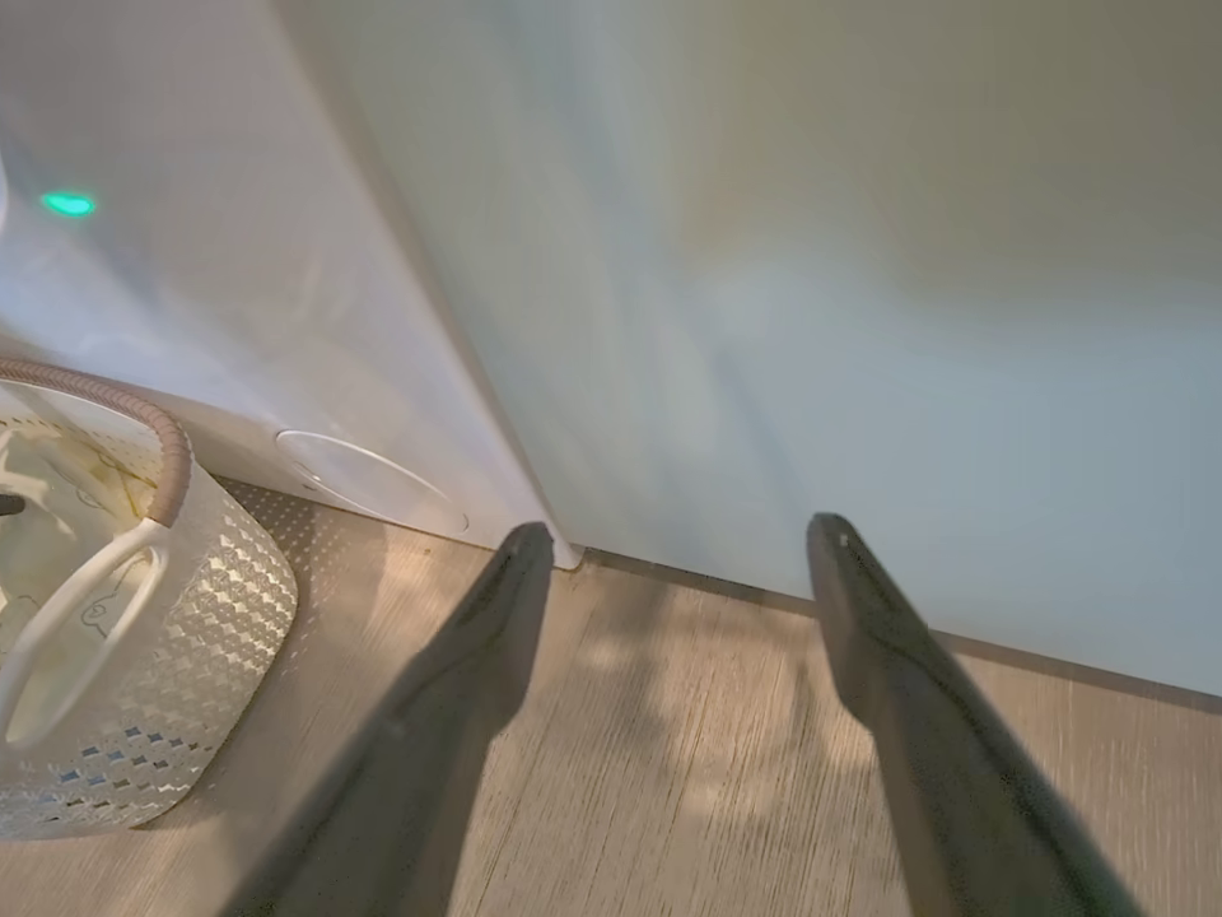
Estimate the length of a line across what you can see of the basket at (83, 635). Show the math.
True size ≈ 23.0 cm
Edge pixels: (83, 377), (83, 833)
Apparent size = 833 - 377 = 456 px
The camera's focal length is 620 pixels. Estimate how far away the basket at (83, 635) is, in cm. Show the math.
Depth = focal length · true size / apparent size = 620 · 23.0 / 456 = 31.3 cm
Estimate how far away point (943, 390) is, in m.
0.16
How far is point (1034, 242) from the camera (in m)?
0.12
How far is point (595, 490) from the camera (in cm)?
26.6
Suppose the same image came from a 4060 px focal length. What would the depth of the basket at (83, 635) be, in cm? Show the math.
Depth = focal length · true size / apparent size = 4060 · 23.0 / 456 = 204.8 cm
